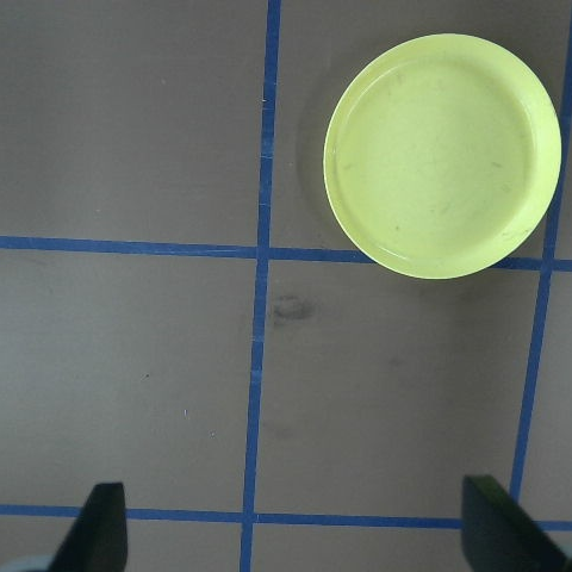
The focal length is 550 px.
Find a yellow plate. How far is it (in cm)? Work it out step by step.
Location: (442, 142)
Edge pixels: (442, 35), (442, 277)
Size in the image = 277 - 35 = 242 px
Physical size ≈ 18.6 cm
Depth = focal length · physical size / size in the image = 550 · 18.6 / 242 = 42.3 cm
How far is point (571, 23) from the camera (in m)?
0.431
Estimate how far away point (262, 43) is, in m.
0.430
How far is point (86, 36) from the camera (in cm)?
42.6
